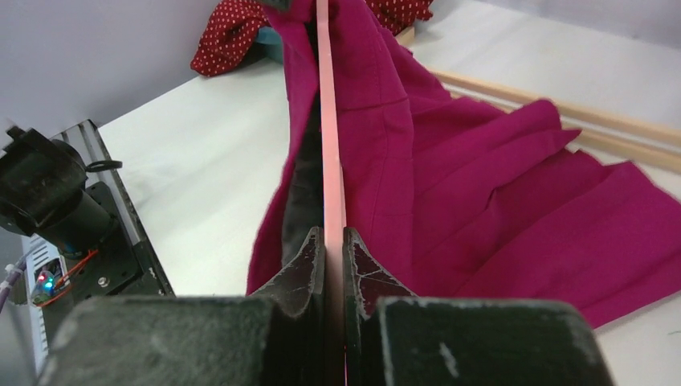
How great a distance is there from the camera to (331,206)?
5.01 inches

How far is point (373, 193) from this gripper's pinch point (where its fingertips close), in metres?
0.06

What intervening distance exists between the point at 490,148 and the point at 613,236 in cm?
13.3

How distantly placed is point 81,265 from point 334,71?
1.242 feet

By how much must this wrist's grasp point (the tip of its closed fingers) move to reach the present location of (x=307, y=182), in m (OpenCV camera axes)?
(-0.018, -0.024, 0.065)

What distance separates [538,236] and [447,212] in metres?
0.08

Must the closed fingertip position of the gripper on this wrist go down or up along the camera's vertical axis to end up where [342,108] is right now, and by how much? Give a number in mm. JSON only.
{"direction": "up", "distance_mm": 67}

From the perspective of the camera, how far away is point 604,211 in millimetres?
311

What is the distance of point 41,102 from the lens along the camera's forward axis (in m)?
0.58

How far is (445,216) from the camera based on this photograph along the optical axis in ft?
1.09

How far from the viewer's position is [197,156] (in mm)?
504

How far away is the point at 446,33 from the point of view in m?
0.61

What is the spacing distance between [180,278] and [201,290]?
33 mm

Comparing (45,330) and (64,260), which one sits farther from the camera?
(64,260)

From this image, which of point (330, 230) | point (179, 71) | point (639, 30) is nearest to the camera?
point (330, 230)

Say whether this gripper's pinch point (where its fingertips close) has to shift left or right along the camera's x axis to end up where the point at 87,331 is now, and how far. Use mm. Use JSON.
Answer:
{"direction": "left", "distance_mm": 22}

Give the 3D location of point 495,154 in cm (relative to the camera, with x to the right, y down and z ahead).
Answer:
(15.9, -4.0, 35.1)

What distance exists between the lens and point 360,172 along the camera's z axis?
0.21 meters

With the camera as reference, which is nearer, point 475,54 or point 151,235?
point 151,235

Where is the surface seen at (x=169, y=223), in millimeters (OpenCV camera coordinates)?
(-210, 36, 429)

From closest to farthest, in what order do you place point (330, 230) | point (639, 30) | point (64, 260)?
point (330, 230), point (64, 260), point (639, 30)

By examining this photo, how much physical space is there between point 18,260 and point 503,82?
2.236ft

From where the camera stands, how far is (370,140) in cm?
20.8

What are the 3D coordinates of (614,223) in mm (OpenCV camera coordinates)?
(241, 26, 300)

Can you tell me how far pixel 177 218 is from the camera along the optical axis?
0.43 meters

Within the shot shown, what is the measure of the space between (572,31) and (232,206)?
1.929ft
